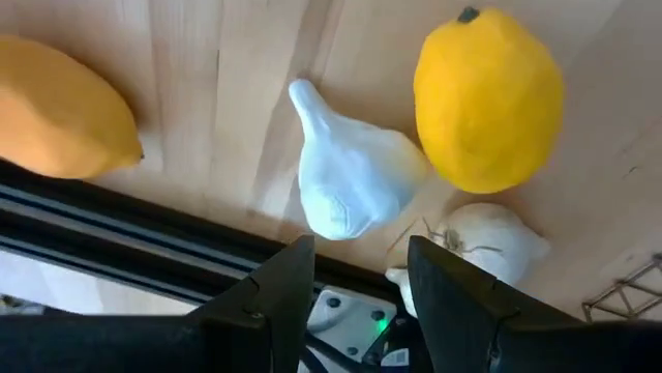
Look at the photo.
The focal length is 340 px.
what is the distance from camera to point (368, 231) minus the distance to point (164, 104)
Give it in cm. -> 3.5 cm
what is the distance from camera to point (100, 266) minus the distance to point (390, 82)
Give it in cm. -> 8.5 cm
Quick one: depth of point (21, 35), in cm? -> 15.7 cm
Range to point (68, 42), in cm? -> 15.6 cm
